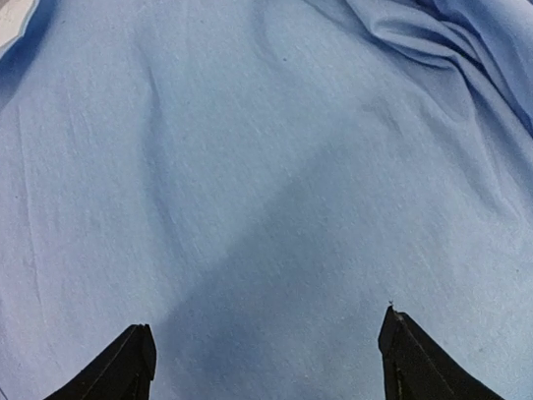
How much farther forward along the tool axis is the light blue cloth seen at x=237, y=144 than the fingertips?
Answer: 96 mm forward.
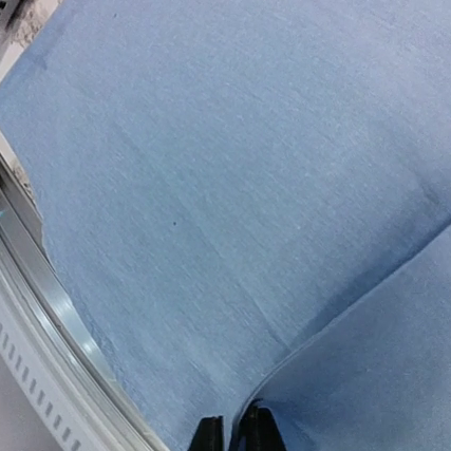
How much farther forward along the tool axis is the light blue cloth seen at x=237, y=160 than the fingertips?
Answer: 78 mm forward.
